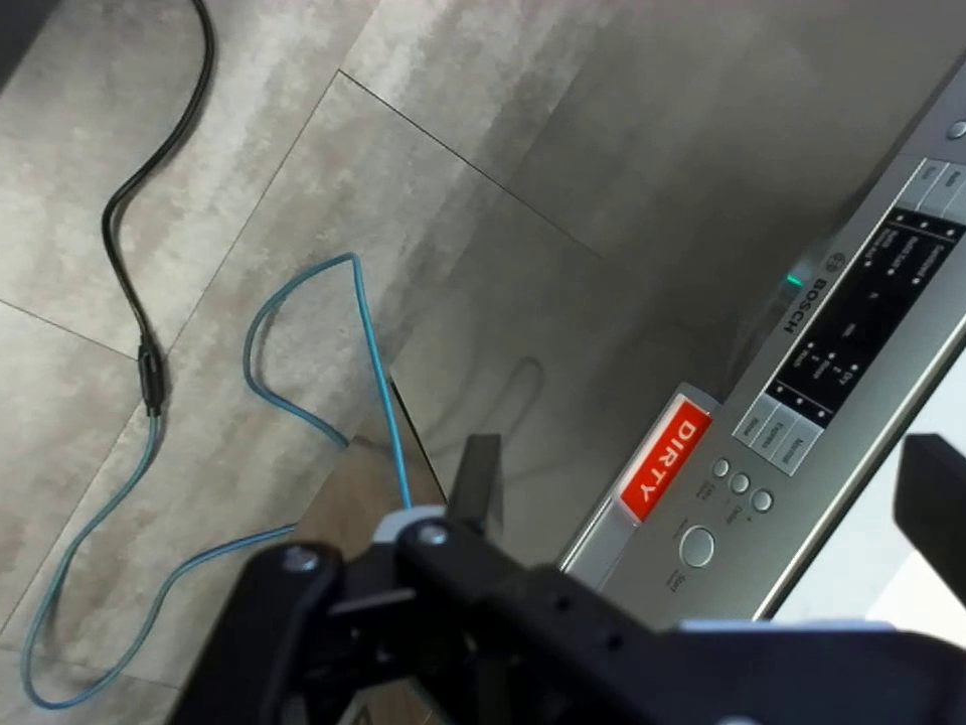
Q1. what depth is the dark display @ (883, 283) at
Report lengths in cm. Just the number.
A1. 38.0

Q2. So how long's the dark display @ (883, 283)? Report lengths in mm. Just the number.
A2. 120

